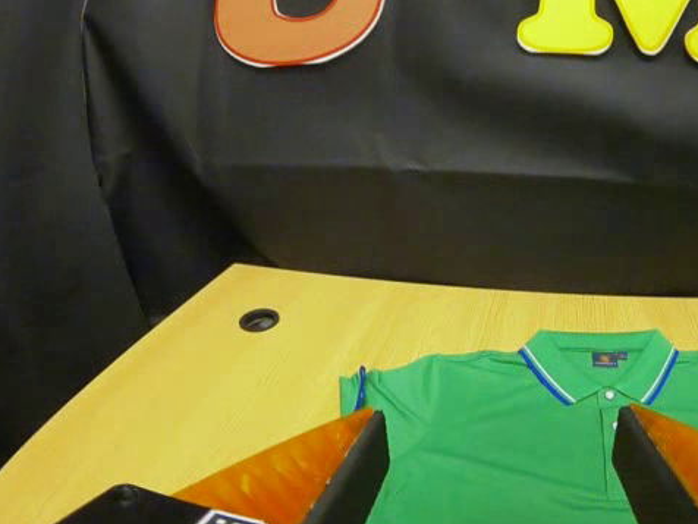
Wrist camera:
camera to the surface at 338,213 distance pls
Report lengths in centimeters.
About 64.0 cm.
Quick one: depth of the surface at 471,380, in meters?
About 0.424 m.
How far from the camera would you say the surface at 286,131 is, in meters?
About 0.617 m.
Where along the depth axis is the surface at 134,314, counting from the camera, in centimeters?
About 78.3 cm.
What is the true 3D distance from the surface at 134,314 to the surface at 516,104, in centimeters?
About 72.6 cm.
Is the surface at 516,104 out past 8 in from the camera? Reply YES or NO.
YES.
